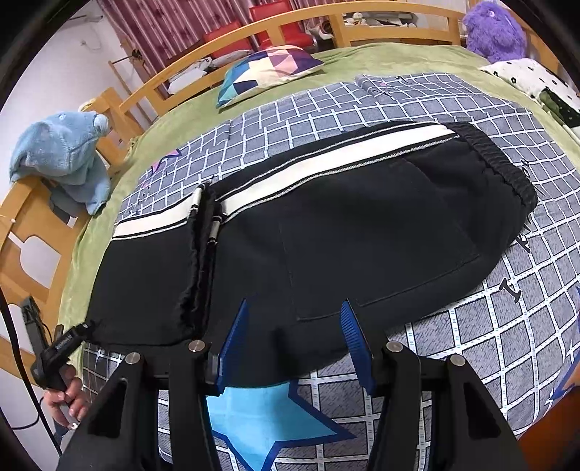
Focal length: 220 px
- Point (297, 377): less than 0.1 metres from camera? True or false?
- False.
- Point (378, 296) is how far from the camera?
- About 179 millimetres.
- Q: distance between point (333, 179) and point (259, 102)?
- 481 millimetres or so.
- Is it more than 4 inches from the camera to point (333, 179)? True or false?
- True.
